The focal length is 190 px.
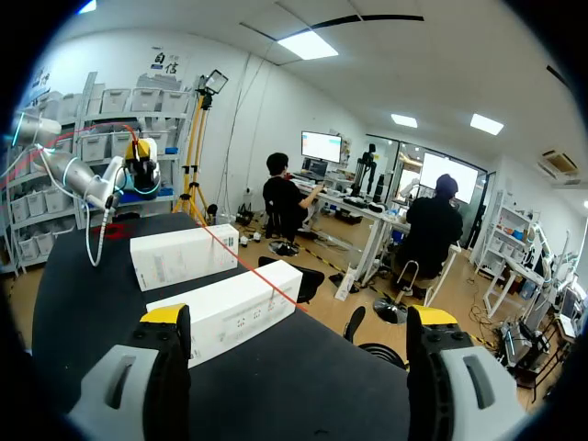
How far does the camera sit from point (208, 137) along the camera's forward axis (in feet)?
7.092

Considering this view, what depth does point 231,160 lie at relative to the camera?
8.494 ft

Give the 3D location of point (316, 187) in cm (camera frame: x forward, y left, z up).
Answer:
(205.8, -18.8, 39.9)

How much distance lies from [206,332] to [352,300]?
1.629 metres

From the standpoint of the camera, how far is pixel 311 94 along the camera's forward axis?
3.206m

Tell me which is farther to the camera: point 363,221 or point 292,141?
point 363,221

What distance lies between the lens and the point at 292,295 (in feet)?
1.191

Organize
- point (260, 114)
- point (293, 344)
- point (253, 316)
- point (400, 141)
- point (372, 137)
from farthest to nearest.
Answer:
point (372, 137), point (400, 141), point (260, 114), point (293, 344), point (253, 316)

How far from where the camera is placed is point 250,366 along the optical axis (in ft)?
0.828

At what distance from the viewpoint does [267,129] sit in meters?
2.858

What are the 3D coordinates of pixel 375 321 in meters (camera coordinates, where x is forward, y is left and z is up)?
(1.395, -0.641, -0.808)

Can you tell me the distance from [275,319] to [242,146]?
2778 millimetres

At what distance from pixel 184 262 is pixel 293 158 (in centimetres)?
345.7

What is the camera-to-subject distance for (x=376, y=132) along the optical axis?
517.7 centimetres

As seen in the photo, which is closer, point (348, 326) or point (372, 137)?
point (348, 326)

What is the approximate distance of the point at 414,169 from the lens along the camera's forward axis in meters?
4.805

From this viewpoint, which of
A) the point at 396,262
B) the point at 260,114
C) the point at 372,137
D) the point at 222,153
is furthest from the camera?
the point at 372,137

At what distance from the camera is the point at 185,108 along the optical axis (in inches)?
59.31

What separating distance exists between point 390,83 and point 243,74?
2218 millimetres

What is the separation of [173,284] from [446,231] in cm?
146.0

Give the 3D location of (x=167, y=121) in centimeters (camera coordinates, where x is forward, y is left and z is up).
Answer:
(139.5, 130.7, 102.7)

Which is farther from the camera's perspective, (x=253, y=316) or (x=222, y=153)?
(x=222, y=153)

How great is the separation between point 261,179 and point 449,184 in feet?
9.042
